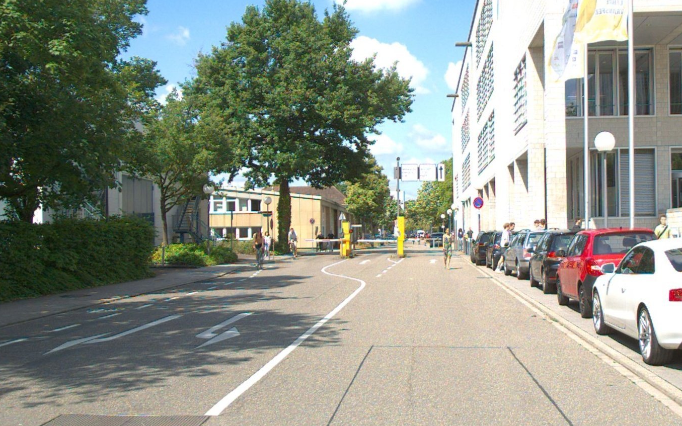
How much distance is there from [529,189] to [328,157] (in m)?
30.7

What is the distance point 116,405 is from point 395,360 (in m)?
3.58

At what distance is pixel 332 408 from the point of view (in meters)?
7.36

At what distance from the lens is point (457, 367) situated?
30.9 feet

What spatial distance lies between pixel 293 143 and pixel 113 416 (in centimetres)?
5374

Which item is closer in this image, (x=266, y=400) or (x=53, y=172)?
(x=266, y=400)

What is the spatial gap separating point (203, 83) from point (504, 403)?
5348 cm

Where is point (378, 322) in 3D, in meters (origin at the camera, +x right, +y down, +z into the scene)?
(0.67, 1.83, 14.31)

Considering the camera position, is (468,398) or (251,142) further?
(251,142)

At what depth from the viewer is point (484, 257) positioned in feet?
116

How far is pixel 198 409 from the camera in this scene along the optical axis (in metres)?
7.40

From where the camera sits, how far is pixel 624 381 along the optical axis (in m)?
8.34

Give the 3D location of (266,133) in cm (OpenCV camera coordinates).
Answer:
(-516, -524, 5694)

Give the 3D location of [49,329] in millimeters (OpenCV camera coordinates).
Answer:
(-5462, 2081, 15707)

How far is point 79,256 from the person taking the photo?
24.4 meters

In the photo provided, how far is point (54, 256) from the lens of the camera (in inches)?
911

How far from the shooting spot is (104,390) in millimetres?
8506

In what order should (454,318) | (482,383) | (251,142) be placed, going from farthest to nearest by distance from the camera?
(251,142)
(454,318)
(482,383)

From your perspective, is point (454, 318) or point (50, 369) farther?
point (454, 318)

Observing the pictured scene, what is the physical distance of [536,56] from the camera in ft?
115

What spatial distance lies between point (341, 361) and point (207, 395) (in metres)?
2.51

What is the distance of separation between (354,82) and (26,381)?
158 ft

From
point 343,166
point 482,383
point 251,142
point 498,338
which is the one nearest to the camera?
point 482,383
